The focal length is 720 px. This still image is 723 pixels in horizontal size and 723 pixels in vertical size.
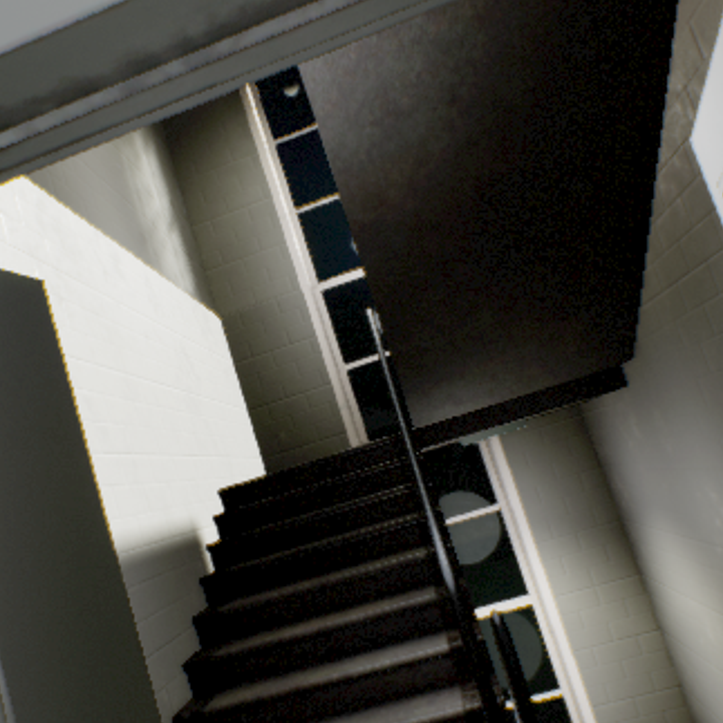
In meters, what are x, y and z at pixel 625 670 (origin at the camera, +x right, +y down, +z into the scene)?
(2.31, 2.77, 6.45)

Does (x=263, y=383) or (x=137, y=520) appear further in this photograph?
(x=263, y=383)

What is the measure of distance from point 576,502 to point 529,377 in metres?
2.34

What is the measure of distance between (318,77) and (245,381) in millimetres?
4476

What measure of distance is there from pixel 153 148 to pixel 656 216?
4.69 meters

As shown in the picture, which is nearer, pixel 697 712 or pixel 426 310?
pixel 426 310

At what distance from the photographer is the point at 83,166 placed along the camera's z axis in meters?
4.62

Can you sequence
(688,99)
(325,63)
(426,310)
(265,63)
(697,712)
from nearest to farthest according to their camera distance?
(265,63)
(325,63)
(688,99)
(426,310)
(697,712)

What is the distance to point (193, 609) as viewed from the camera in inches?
154

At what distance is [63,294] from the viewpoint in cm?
362

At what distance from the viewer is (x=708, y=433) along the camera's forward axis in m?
4.12

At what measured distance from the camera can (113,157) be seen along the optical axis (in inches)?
211

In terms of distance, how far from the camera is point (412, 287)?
3.98 metres

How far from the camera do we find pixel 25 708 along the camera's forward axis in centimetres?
100

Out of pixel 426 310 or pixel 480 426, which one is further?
pixel 480 426

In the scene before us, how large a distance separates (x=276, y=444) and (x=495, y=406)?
8.30 feet

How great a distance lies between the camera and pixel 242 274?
7.26 metres

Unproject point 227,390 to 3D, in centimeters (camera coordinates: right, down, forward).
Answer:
(-126, 29, 650)

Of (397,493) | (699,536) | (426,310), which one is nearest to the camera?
(426,310)

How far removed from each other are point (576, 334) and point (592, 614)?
319 cm

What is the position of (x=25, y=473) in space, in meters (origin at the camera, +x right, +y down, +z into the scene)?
(-0.59, 0.20, 1.18)

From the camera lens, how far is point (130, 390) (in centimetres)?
410

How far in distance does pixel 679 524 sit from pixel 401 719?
118 inches
